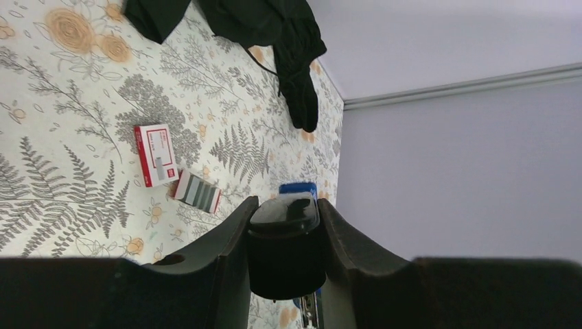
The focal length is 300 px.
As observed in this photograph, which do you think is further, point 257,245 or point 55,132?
point 55,132

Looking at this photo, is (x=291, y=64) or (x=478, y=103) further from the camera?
(x=478, y=103)

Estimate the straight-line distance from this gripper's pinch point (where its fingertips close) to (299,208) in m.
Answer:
0.020

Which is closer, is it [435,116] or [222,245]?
[222,245]

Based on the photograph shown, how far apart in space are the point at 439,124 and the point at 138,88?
818 millimetres

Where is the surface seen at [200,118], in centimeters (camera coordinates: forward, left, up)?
(41.1, 12.9, 6.8)

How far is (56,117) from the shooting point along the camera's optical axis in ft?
0.848

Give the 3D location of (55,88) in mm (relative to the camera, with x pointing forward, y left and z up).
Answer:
(259, 210, 71)

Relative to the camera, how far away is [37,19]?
9.84 inches

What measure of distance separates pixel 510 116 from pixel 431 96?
216 millimetres

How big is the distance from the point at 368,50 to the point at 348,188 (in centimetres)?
40.9

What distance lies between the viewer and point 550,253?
656mm

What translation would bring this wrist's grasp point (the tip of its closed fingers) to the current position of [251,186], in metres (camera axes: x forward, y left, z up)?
(0.360, 0.068, -0.014)

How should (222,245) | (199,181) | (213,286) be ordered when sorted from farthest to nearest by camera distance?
(199,181)
(222,245)
(213,286)

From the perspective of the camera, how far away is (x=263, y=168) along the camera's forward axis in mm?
543

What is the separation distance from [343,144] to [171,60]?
0.704 meters

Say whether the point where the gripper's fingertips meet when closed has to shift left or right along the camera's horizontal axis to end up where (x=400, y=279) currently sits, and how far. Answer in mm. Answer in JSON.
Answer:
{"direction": "right", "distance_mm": 18}

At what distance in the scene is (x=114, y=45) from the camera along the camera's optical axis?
0.308 meters

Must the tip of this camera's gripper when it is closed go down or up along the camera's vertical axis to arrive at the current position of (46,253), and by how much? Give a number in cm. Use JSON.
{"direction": "down", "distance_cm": 5.4}

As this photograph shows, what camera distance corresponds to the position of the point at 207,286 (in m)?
0.062

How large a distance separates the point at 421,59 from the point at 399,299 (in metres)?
0.875

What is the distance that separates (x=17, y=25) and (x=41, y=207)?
15.0 cm

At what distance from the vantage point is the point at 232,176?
1.529ft

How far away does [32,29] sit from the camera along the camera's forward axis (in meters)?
0.247

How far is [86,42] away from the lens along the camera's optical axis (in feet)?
0.930

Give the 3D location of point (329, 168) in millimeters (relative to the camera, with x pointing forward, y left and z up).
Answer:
(832, -103, -4)

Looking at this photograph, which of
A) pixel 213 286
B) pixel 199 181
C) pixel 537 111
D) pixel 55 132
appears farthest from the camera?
pixel 537 111
